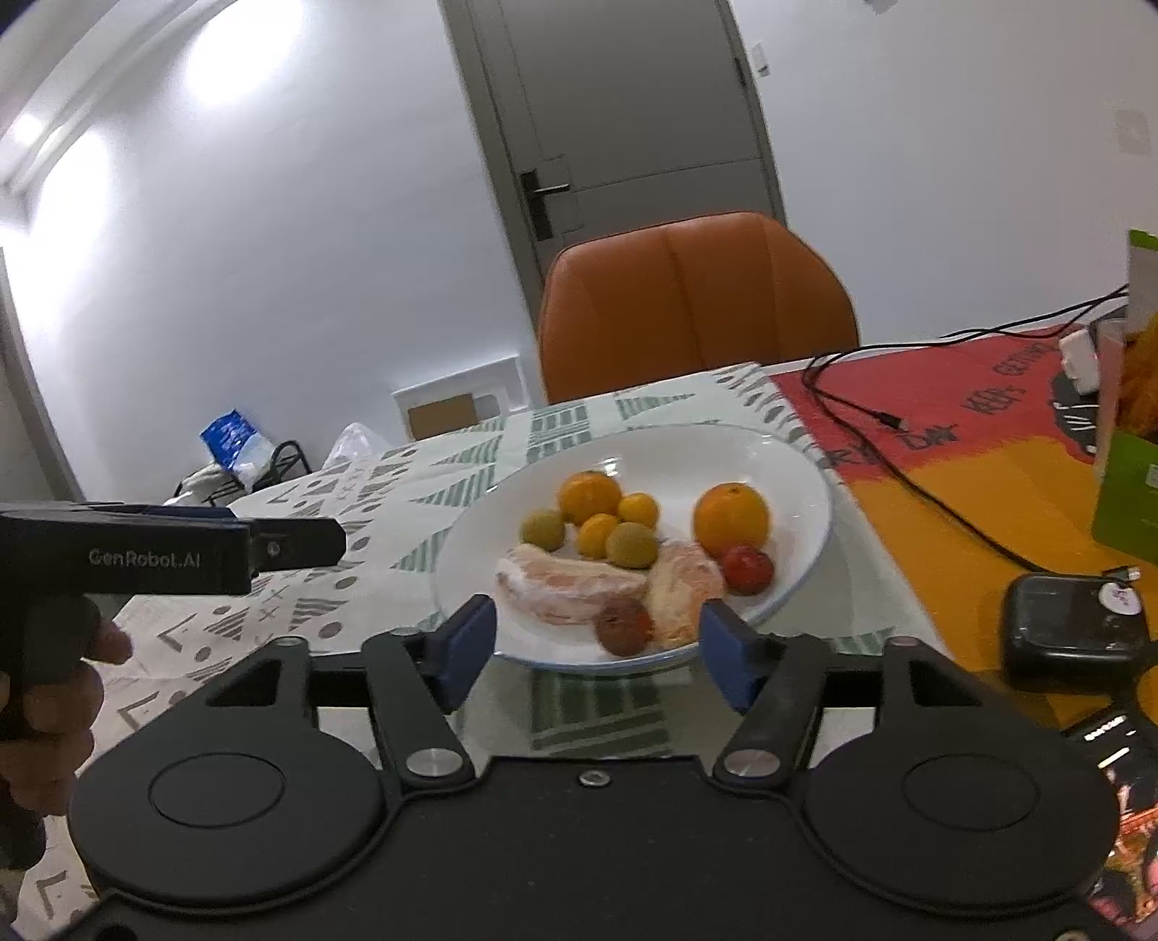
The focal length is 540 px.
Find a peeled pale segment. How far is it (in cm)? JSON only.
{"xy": [569, 591], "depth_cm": 25.0}
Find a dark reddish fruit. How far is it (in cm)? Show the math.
Location: (624, 626)
Endpoints: (598, 641), (648, 616)
Size in the image = √((648 − 598)² + (641 − 616)²) = 56 px
Actual size ≈ 2.4 cm
Depth = focal length × actual size ÷ size in the image = 540 × 2.4 ÷ 56 = 23.1 cm
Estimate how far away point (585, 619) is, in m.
0.249
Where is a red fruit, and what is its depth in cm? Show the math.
Location: (747, 569)
Endpoints: (747, 546), (747, 596)
Size in the image = 596 − 546 = 50 px
Actual size ≈ 2.2 cm
Depth = focal length × actual size ÷ size in the image = 540 × 2.2 ÷ 50 = 23.8 cm
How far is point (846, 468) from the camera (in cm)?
33.2
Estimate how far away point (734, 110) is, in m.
1.378
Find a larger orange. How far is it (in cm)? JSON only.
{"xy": [732, 518], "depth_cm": 25.2}
